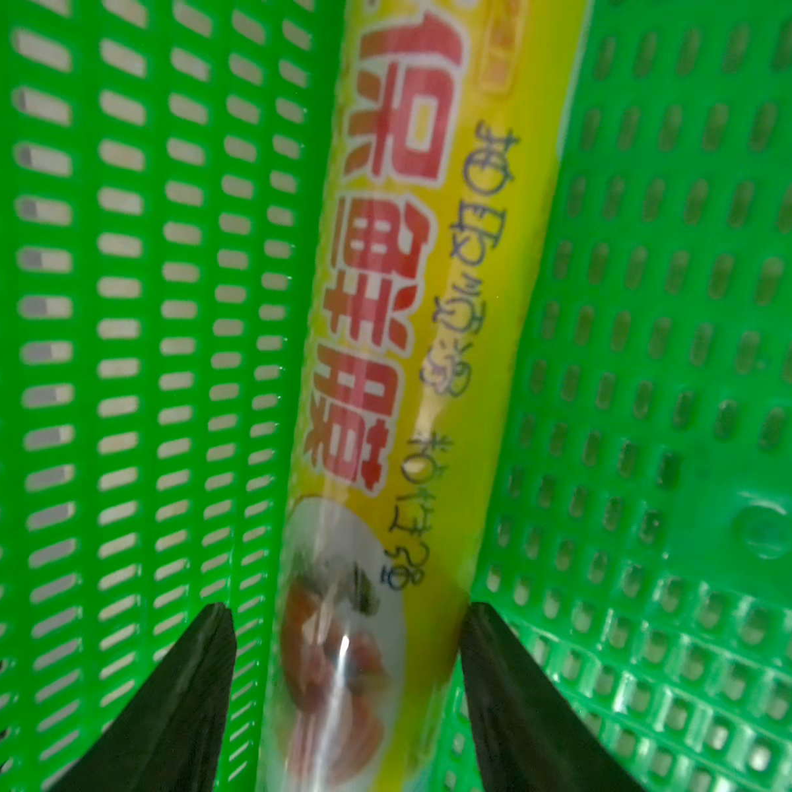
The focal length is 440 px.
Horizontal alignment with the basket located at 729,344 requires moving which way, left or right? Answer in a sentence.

To reach the basket located at 729,344, the hand has to go right.

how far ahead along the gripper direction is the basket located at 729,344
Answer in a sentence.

In the gripper's forward direction, the gap from the tips to the basket located at 729,344 measures 1.0 centimetres.

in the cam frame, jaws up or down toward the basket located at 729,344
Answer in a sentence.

Judging by the wrist camera, the tool tip reaches alignment with the basket located at 729,344 by moving up.

